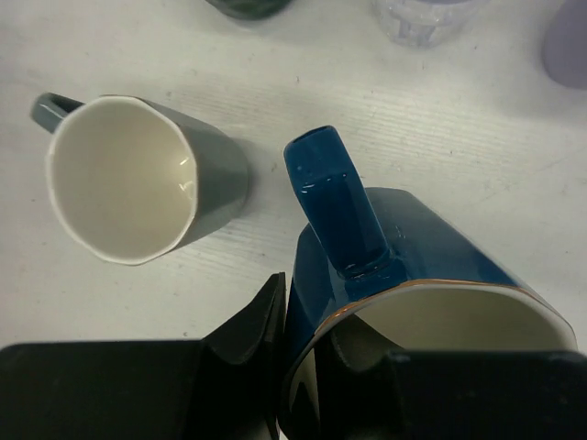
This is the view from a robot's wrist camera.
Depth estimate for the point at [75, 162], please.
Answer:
19 cm
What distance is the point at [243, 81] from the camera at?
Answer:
27 cm
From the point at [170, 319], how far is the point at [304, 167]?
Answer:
27 cm
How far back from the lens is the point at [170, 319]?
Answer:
31 cm
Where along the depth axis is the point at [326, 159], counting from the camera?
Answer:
8 cm
